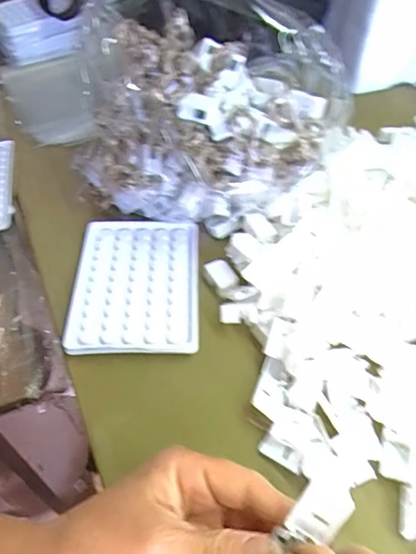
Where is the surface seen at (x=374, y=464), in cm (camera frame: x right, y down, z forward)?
(10.0, 11.2, 28.3)

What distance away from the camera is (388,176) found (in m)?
0.40

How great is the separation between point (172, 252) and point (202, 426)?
14.4 cm

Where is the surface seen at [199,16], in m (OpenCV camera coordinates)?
(-0.007, -0.226, 0.404)

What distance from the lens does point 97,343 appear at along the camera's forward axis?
0.33 metres

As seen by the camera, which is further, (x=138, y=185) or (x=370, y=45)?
(x=370, y=45)

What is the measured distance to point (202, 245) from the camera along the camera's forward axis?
0.40 meters

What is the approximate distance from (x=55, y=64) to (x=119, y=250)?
0.35 meters

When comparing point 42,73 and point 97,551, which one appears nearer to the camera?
point 97,551

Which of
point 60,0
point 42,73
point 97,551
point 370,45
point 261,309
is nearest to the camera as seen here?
point 97,551

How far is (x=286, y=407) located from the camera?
0.30 metres

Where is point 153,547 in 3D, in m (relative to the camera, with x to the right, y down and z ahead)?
(-0.023, 0.115, 0.201)

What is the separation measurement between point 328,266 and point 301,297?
4.1 cm

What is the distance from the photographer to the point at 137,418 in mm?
322

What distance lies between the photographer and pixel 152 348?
13.11 inches

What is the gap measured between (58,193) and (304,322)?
260mm

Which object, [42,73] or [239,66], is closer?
[239,66]

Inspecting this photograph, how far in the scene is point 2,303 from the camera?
1.373 ft

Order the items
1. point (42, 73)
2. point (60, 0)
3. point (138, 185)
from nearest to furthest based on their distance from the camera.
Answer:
point (138, 185) < point (42, 73) < point (60, 0)

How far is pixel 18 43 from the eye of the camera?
0.58 meters

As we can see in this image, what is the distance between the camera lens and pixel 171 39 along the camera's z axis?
1.103 ft

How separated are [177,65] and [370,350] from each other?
0.843ft

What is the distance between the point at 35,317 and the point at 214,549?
0.26m
